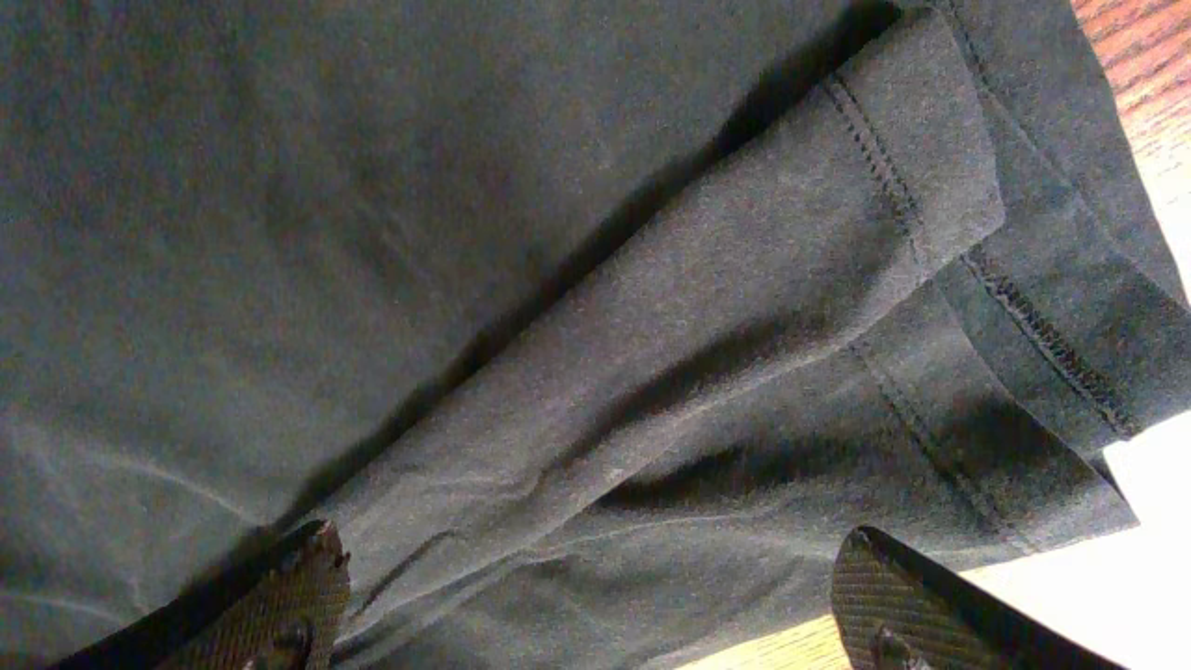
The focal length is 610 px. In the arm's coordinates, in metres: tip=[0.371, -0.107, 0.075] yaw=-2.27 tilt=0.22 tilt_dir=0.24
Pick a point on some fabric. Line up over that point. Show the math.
Fabric: pixel (602, 294)
Spot straight below the gripper: (640, 384)
Offset right in the image ≈ -0.011 m
Offset up in the image ≈ 0.024 m
Image right, in the arm's axes = (cos(yaw), sin(yaw)) = (cos(-2.27), sin(-2.27)) = (-0.644, -0.765)
Image up, in the arm's axes = (-sin(yaw), cos(yaw)) = (0.765, -0.644)
Move = offset right × image right + offset up × image up = -0.011 × (-0.644, -0.765) + 0.024 × (0.765, -0.644) = (0.025, -0.007) m
Goal = tip + move = (0.371, -0.107) + (0.025, -0.007) = (0.396, -0.114) m
Length of the move = √(0.025² + (-0.007)²) = 0.026 m
Lined up before the move (within 0.02 m)? 0.026 ≥ 0.02, so no
